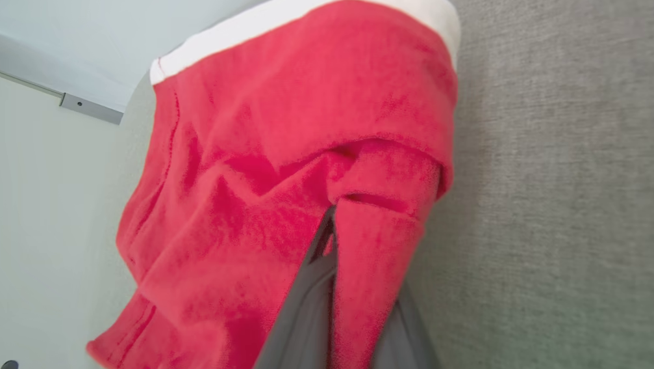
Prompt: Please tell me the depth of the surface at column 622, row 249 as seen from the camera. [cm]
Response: approximately 8.6 cm

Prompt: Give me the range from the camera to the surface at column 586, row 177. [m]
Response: approximately 0.096 m

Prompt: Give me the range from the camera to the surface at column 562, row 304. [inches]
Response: approximately 3.7 in

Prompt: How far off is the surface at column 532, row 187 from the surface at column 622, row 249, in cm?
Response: approximately 3.0 cm

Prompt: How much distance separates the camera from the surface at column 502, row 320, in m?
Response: approximately 0.104 m

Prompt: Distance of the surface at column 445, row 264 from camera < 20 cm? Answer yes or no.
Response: yes

